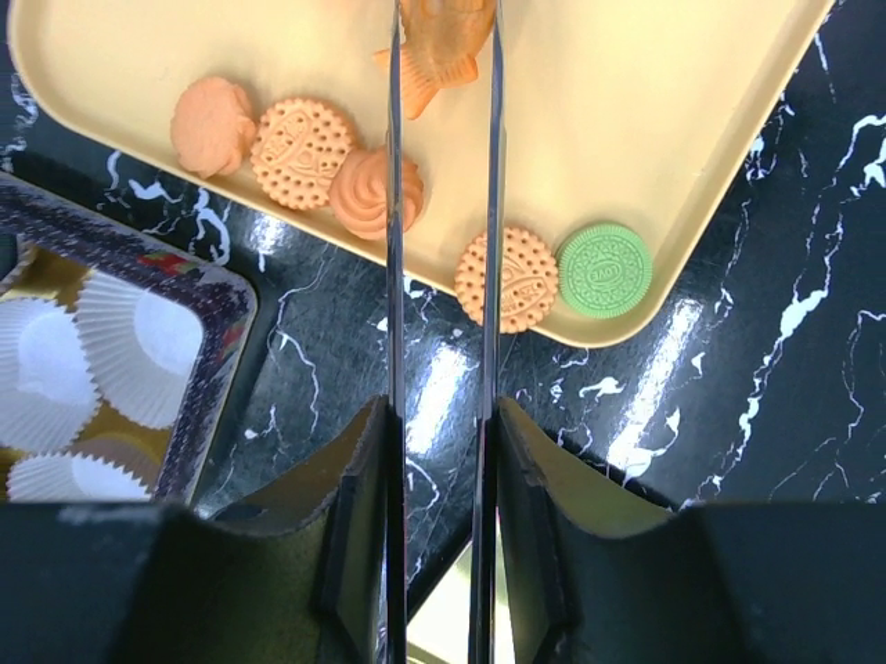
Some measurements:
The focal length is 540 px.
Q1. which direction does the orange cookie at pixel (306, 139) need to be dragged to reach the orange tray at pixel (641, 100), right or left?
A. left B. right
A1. B

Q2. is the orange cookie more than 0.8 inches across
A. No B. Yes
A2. B

